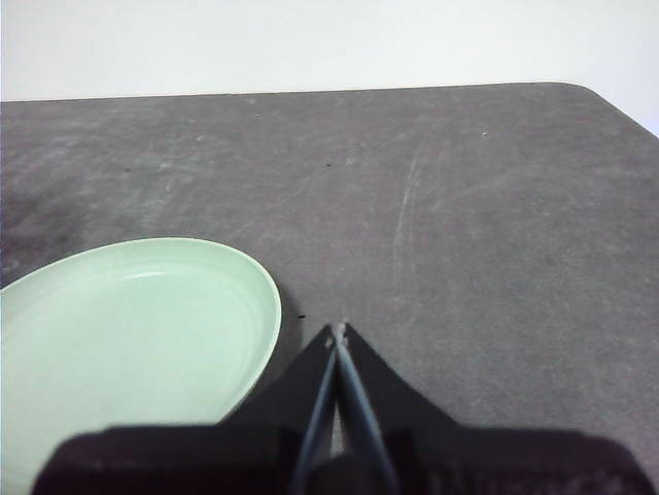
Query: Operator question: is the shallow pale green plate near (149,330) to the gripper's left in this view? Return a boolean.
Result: true
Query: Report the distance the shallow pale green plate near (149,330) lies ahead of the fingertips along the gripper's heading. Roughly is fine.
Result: 0.15 m
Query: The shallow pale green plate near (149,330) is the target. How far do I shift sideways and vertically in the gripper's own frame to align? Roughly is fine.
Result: left: 0.12 m / down: 0.09 m
